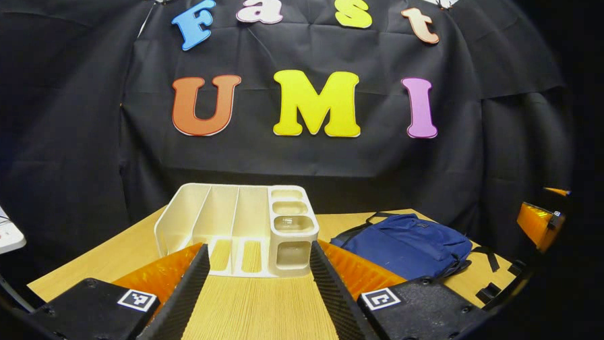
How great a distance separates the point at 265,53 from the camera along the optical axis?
2.538 feet

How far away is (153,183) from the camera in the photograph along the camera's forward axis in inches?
31.40

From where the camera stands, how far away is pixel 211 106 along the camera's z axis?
78.8 cm

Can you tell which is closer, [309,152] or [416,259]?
[416,259]

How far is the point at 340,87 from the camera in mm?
803

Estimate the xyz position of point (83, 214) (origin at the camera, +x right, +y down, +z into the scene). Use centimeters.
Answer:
(-94.8, 26.0, 55.7)

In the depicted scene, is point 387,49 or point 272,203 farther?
point 387,49

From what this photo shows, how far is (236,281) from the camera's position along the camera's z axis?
1.294ft

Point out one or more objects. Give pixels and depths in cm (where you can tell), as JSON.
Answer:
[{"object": "bookshelf", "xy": [240, 227], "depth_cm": 59.8}, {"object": "table", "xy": [260, 330]}, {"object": "schoolbag", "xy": [408, 244], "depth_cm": 44.3}]

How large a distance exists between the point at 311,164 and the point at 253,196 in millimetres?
322

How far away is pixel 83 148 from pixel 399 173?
140.3 cm

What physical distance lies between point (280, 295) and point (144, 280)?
0.366m

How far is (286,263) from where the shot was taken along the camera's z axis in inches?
17.13

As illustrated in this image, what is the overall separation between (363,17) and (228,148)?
37.99 inches

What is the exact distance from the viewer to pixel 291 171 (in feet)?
2.723

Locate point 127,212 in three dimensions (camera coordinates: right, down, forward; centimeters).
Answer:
(-84.7, 26.7, 77.8)

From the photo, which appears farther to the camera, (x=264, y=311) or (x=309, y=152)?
(x=309, y=152)

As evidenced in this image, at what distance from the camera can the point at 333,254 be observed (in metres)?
0.138
